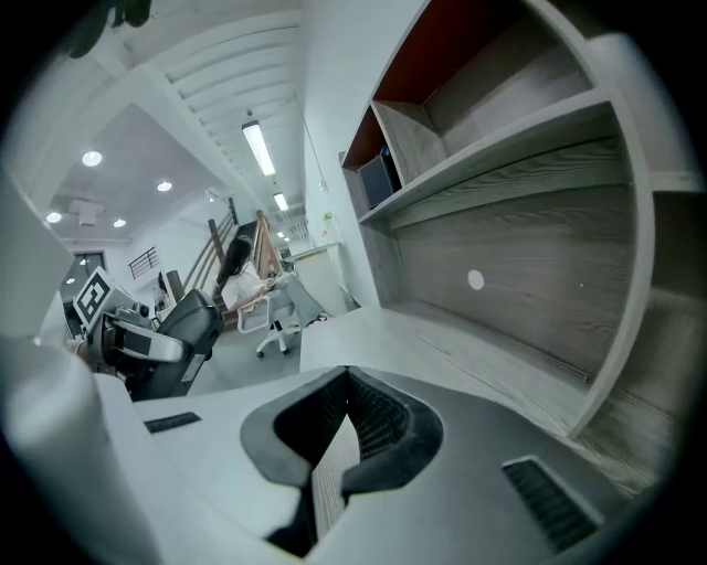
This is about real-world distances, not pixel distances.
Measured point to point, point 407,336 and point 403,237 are 33.7 cm apart.
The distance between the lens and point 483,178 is 21.1 cm.
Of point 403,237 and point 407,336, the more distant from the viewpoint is point 403,237.
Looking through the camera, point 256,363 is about 127.7 cm away.
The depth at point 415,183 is 24.0 cm.
